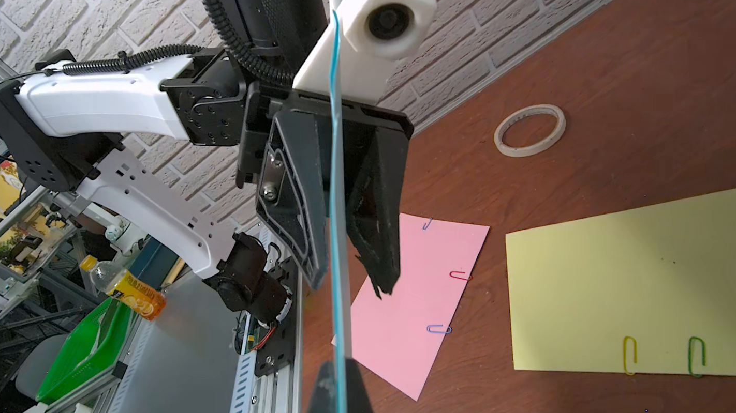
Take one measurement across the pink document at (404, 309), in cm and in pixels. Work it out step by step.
True size ≈ 20.6 cm
Edges: (374, 373), (448, 221)
Size in the image = √((448 − 374)² + (373 − 221)²) = 169 px
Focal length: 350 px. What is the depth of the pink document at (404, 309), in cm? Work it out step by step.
Depth = focal length × true size ÷ size in the image = 350 × 20.6 ÷ 169 = 42.7 cm
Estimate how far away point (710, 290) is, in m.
0.27
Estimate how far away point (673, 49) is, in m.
0.44
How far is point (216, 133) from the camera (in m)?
0.28
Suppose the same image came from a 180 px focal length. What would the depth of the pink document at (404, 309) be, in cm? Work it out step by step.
Depth = focal length × true size ÷ size in the image = 180 × 20.6 ÷ 169 = 21.9 cm
